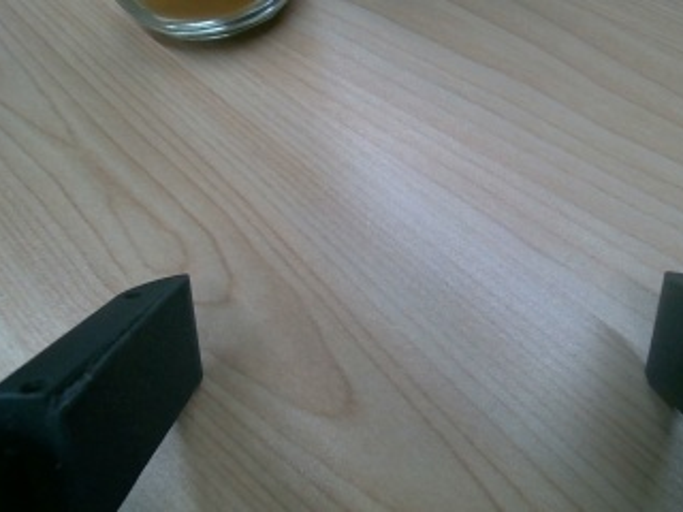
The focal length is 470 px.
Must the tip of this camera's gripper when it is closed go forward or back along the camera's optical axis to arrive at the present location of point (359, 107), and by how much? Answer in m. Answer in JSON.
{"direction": "forward", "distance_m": 0.029}

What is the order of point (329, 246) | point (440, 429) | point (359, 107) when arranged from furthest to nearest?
point (359, 107), point (329, 246), point (440, 429)

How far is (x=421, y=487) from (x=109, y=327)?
0.067m

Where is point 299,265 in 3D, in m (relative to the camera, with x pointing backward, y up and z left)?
(-0.118, -0.002, 0.010)

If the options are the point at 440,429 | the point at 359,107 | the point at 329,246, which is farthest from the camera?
the point at 359,107

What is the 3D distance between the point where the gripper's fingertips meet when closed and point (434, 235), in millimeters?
16

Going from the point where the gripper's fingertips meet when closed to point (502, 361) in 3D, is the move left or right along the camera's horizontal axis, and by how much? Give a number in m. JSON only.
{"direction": "right", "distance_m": 0.019}

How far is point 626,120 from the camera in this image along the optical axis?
0.435ft

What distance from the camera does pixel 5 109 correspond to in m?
0.147

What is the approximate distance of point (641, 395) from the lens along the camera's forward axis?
3.87 inches

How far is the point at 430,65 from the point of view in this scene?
0.147 meters

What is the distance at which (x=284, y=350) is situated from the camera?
109 mm

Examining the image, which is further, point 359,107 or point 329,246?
point 359,107

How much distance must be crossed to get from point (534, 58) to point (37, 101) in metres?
0.156

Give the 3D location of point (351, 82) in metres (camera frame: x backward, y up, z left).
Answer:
(-0.145, 0.054, -0.003)

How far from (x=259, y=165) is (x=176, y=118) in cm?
3.2

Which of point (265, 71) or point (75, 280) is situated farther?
point (265, 71)

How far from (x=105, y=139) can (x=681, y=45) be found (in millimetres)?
185

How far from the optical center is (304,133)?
137 millimetres

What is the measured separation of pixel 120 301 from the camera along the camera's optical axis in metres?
0.079

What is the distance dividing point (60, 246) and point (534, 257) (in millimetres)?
122

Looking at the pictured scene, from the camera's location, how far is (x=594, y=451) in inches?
3.71

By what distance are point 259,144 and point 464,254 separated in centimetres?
6.6

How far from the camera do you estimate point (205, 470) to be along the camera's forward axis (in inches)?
3.88

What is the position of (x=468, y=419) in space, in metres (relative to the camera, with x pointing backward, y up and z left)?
(-0.099, -0.035, -0.028)

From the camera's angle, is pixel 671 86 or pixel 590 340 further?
pixel 671 86

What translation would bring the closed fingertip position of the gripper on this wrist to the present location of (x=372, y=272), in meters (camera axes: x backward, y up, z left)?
(-0.005, 0.002, 0.010)
